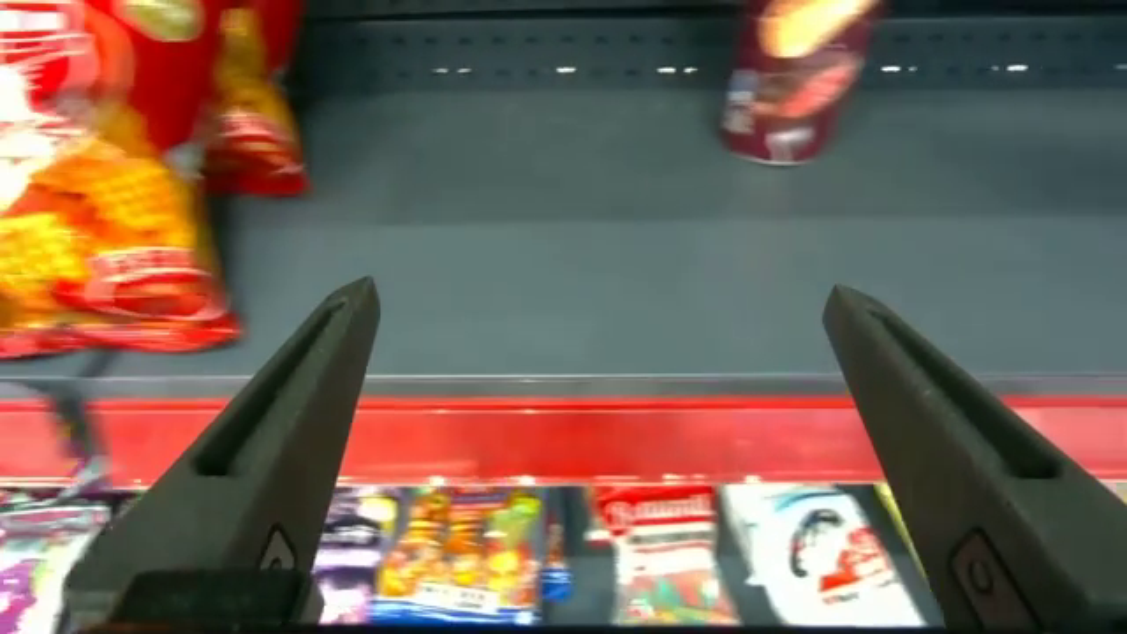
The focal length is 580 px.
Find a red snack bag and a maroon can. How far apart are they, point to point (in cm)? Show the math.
Red snack bag: pixel (256, 166), depth ≈ 28.5 cm
Maroon can: pixel (803, 37), depth ≈ 26.6 cm
Gap in the image plane ≈ 26.7 cm
Depth gap = 28.5 - 26.6 = 1.9 cm
Total distance = sqrt(gap in the image plane^2 + depth gap^2) = sqrt(26.7^2 + 1.9^2) = 26.8 cm
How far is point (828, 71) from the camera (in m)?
0.28
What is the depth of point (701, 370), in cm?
21.1
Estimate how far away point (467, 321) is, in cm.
22.9
